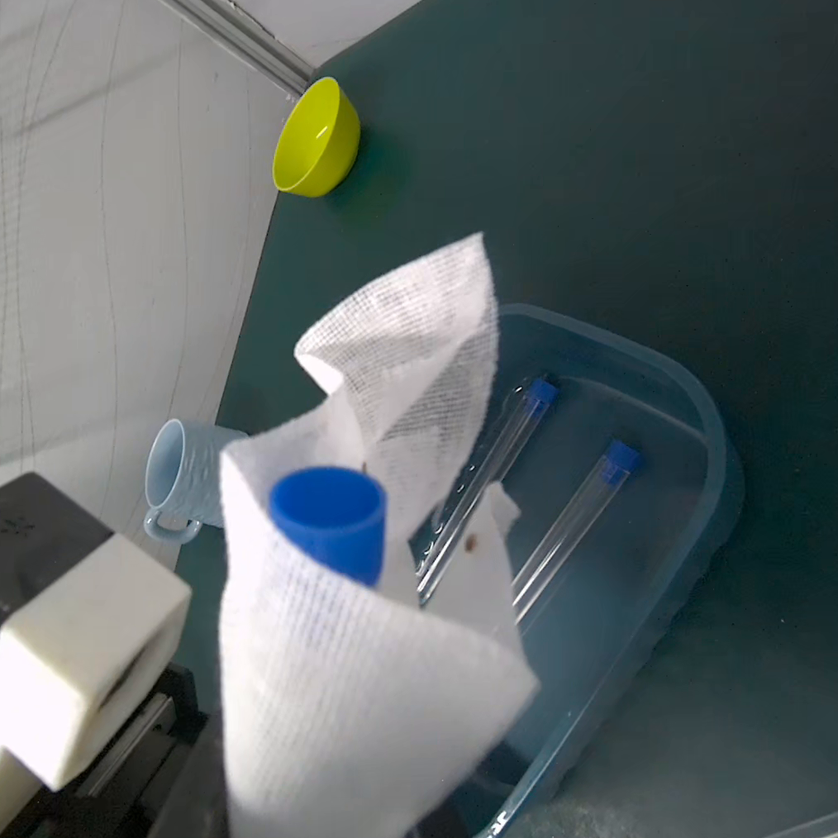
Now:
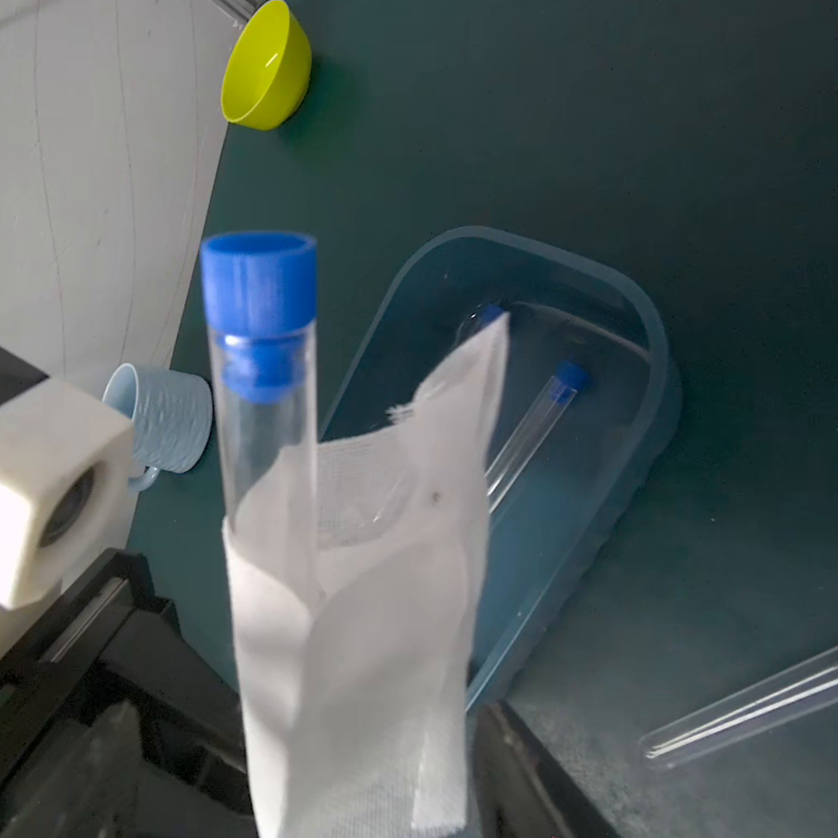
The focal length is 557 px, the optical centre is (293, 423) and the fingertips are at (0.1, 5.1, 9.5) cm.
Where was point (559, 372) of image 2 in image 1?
[610, 452]
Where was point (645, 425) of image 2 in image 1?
[704, 521]
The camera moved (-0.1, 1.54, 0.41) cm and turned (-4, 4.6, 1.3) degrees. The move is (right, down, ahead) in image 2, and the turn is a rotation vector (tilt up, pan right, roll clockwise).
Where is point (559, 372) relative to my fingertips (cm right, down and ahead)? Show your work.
In image 1: (610, 452)
Lens distortion: small, but non-square pixels can throw off triangulation
Depth: about 30.5 cm
Right of the camera: about 14.5 cm
Down from the camera: about -2.6 cm
From the fingertips = (right, down, depth) - fingertips = (14.5, -2.6, 30.5) - (0.1, 5.1, 9.5) = (14.4, -7.7, 21.0) cm
Would closing now pinch that exact spot? no
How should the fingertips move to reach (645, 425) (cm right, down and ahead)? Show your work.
In image 1: (704, 521)
Lens distortion: small, but non-square pixels can throw off triangulation
Depth: about 21.4 cm
Right of the camera = (x - centre x) * depth / focal length = (645 - 293) * 21.4 / 557 = 13.5 cm
Down from the camera = (y - centre y) * depth / focal length = (425 - 423) * 21.4 / 557 = 0.1 cm
From the fingertips = (right, down, depth) - fingertips = (13.5, 0.1, 21.4) - (0.1, 5.1, 9.5) = (13.4, -5.0, 11.9) cm
Would closing now pinch that exact spot? no
